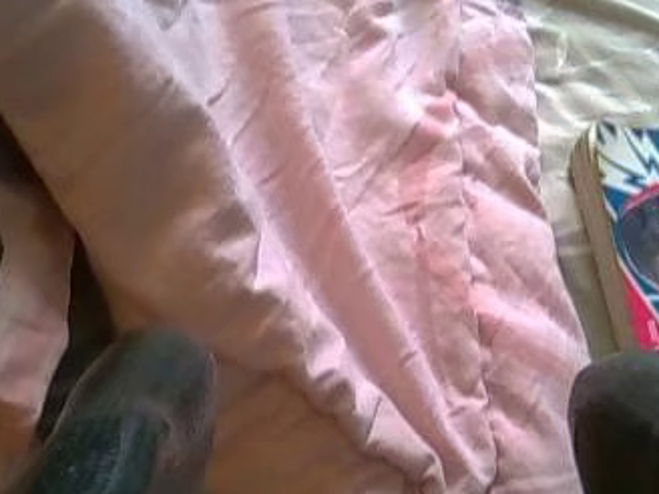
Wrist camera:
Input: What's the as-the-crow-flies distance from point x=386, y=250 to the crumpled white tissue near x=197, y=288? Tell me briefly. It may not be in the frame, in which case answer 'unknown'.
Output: unknown
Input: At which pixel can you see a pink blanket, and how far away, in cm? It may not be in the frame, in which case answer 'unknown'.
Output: x=354, y=260, 29.1 centimeters
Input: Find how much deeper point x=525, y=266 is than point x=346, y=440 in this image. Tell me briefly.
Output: It's 5.8 centimeters farther away.
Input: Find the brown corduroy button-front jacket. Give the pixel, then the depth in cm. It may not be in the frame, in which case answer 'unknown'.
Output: unknown
